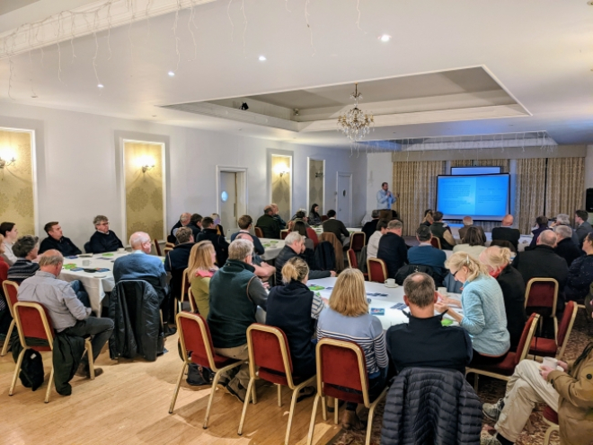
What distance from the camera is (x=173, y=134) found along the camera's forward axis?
29.4 ft

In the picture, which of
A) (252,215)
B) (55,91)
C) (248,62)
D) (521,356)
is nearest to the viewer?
(521,356)

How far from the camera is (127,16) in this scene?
3.22 metres

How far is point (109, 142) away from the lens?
7.82 metres

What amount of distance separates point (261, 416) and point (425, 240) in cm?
273

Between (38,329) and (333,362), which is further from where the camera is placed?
(38,329)

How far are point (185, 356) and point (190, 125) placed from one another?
633cm

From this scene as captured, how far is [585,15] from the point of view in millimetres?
3035

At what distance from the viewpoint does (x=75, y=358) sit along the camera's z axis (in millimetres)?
3783

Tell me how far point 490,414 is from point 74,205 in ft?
22.3

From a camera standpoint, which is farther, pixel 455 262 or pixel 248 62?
pixel 248 62

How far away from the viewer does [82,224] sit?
7.53 metres

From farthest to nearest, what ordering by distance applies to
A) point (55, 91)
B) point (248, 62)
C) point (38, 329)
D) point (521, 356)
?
point (55, 91) → point (248, 62) → point (38, 329) → point (521, 356)

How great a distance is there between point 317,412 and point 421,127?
714cm

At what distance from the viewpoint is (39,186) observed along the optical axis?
6.87m

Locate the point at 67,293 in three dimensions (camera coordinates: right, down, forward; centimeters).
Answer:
(-192, 60, 369)

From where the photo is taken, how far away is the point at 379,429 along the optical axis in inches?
128

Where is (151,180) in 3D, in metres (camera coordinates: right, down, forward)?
(-2.84, -0.82, 8.61)

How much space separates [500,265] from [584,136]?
869 cm

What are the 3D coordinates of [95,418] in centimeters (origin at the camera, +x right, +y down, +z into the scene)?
(-157, 154, 345)

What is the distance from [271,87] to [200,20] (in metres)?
2.28

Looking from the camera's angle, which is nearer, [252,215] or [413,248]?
[413,248]

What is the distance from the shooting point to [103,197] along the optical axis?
7793 mm
